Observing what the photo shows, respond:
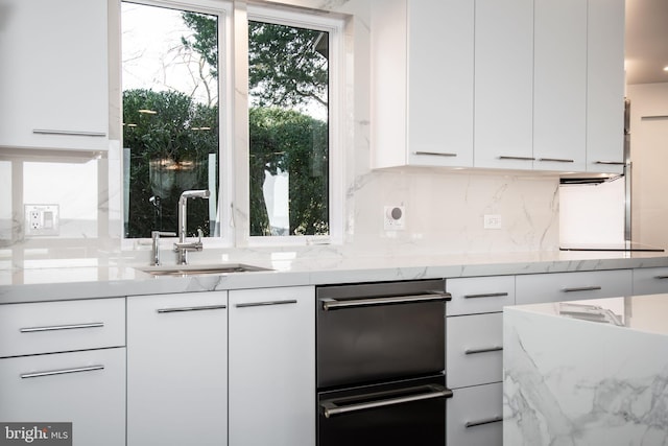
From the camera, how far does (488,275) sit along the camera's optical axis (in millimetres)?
2748

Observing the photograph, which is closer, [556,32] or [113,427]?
[113,427]

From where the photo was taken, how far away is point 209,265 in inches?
108

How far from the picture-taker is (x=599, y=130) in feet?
11.4

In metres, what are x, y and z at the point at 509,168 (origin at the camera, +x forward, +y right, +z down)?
(3.21, 0.90, -0.28)

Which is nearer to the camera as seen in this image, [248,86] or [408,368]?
[408,368]

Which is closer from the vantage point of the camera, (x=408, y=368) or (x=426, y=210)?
(x=408, y=368)

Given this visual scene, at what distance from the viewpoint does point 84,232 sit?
2.54 metres

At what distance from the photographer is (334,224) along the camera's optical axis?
3219mm

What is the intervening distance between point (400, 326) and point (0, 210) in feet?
5.30

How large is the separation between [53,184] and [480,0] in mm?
2157

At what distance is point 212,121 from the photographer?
295 centimetres

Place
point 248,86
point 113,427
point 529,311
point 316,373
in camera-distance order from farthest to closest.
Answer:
point 248,86 > point 316,373 > point 113,427 > point 529,311

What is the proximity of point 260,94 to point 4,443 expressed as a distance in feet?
6.14

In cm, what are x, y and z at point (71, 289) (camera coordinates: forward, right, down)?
(189, -80, 20)

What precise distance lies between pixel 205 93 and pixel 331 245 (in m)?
0.95

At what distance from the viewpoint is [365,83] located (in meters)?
3.20

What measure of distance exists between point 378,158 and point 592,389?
1.87 meters

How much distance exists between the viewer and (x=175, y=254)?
2703 millimetres

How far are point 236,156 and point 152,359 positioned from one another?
118 cm

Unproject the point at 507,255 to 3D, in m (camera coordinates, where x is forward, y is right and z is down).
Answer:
(3.37, 0.94, 0.17)

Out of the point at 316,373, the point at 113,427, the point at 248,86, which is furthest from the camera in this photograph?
the point at 248,86

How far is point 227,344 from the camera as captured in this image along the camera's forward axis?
7.03 feet
